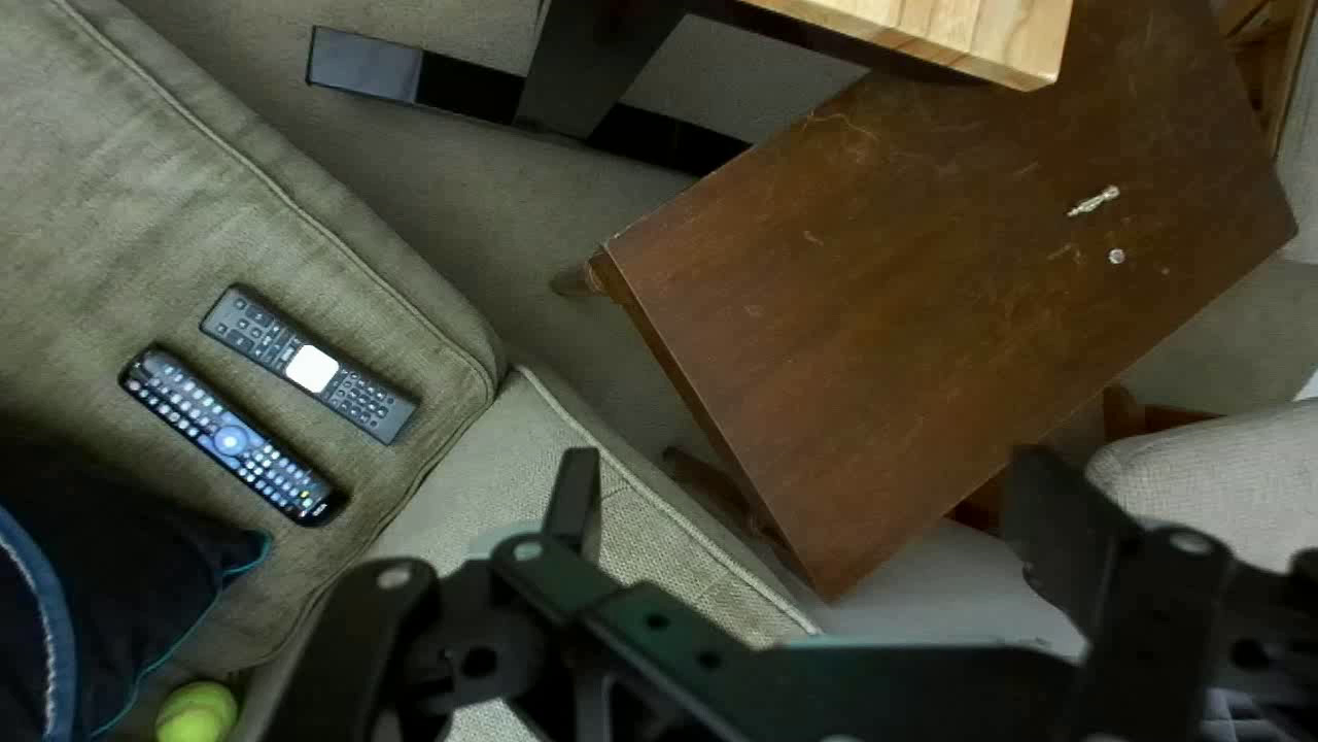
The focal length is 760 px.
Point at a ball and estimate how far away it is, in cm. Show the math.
Location: (196, 712)
Opposite edges: (160, 711), (239, 711)
Size in pixels = 239 - 160 = 79 px
True size ≈ 6.9 cm
Distance = focal length · true size / size in pixels = 760 · 6.9 / 79 = 66.4 cm
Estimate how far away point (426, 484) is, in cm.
73.6
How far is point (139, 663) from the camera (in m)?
0.56
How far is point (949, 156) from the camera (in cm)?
68.3
